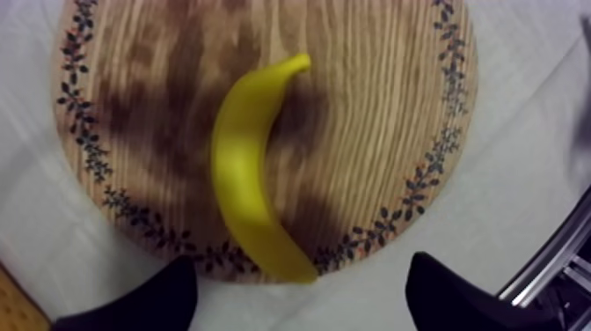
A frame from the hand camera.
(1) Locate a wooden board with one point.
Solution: 378,106
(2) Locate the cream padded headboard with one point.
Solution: I can't find the cream padded headboard in this picture.
